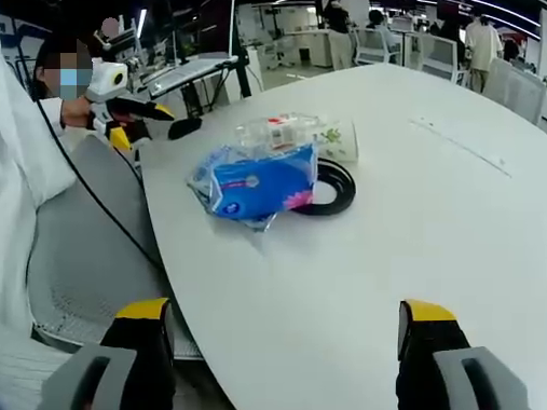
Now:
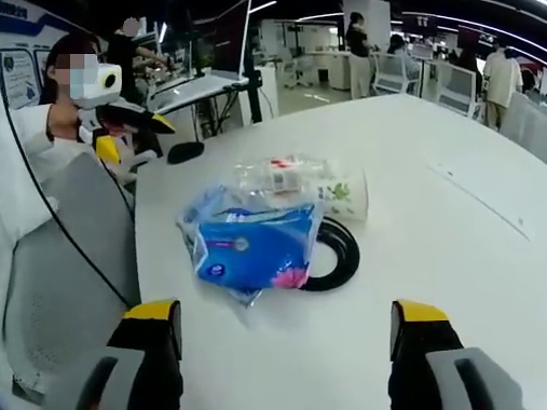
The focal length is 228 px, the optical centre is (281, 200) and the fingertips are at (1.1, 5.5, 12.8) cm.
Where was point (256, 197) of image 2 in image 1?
[258, 150]
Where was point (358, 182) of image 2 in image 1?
[347, 130]
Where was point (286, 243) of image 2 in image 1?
[291, 173]
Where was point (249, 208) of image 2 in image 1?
[254, 158]
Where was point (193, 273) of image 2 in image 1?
[209, 217]
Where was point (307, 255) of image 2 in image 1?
[311, 178]
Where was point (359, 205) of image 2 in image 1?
[350, 148]
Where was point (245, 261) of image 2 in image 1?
[257, 195]
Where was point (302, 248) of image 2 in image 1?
[306, 174]
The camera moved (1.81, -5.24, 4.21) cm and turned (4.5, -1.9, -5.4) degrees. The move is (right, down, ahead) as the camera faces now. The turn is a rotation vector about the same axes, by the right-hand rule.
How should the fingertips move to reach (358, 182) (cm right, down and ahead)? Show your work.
Same point in image 1: (347, 130)
Lens distortion: too large to triangulate
Depth ~ 28.6 cm
Right of the camera ~ 10.1 cm
Down from the camera ~ -2.3 cm
From the fingertips = (right, down, depth) - fingertips = (10.1, -2.3, 28.6) - (1.1, 5.5, 12.8) = (9.0, -7.8, 15.8) cm
Would closing now pinch that exact spot? no
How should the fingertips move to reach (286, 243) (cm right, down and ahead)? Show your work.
Same point in image 1: (291, 173)
Lens distortion: small
Without the rotation = (291, 173) rotated by (-4.5, 1.9, 5.4) degrees = (300, 192)
Parallax in y = 192 - 243 = -51 px
Pixels from centre = 192 - 200 = -8 px
Depth = (focal length * move down - pixels from centre * move ahead) / parallax = (228 * (-5.24) - (-8) * 4.21) / (-51) = (-1194.72 - (-33.68)) / (-51) = -1161.04 / (-51) = 22.8 cm
Right of the camera = (x - centre x) * depth / focal length = (286 - 281) * 22.8 / 228 = 0.5 cm
Down from the camera = (y - centre y) * depth / focal length = (243 - 200) * 22.8 / 228 = 4.3 cm
From the fingertips = (right, down, depth) - fingertips = (0.5, 4.3, 22.8) - (1.1, 5.5, 12.8) = (-0.6, -1.2, 10.0) cm
Would closing now pinch that exact spot? no
